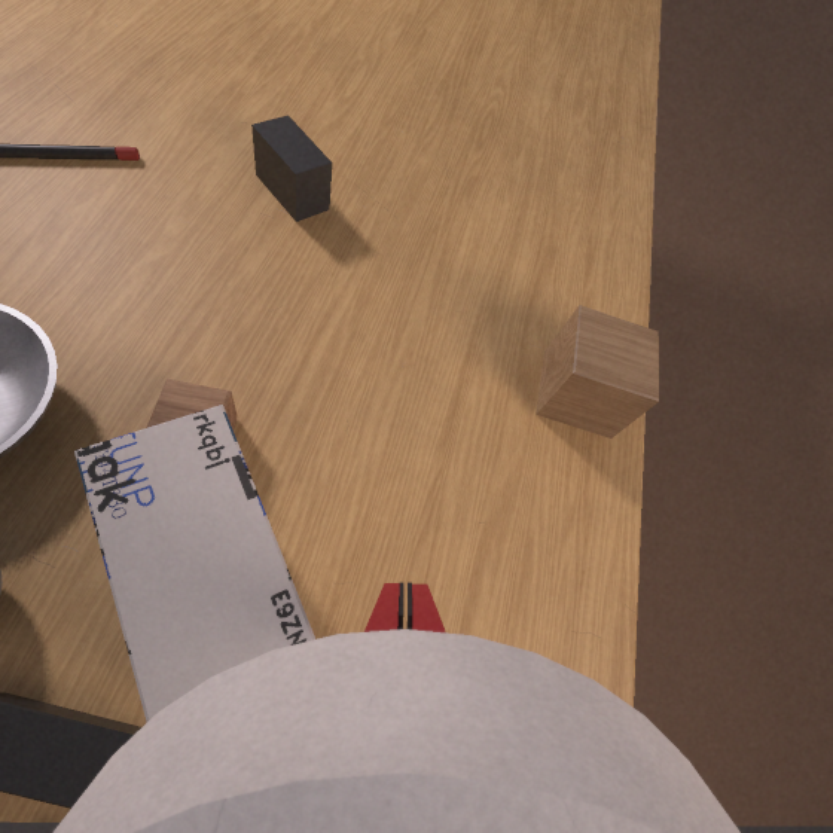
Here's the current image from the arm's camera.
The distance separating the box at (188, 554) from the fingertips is 0.065 meters.
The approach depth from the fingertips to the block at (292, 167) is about 0.159 meters.
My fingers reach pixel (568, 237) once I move 0.121 meters to the right, 0.170 meters up and 0.234 meters forward.
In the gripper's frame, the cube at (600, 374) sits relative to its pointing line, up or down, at 0.068 meters up.
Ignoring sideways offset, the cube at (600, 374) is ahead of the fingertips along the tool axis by 0.105 meters.
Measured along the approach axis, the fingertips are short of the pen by 0.172 meters.
